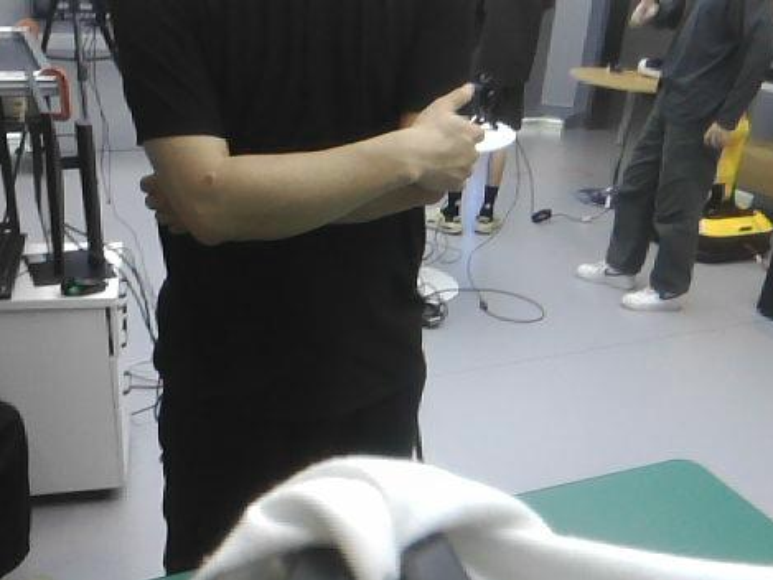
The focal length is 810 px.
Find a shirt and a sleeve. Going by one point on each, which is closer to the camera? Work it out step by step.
Shirt: at (721, 56), depth ~ 331.7 cm
Sleeve: at (172, 91), depth ~ 92.7 cm
Depths: 92.7 < 331.7
Answer: sleeve
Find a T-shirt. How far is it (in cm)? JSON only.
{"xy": [292, 328], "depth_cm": 109.9}
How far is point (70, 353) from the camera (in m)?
2.18
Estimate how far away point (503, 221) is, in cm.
476.4
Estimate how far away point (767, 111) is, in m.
5.11
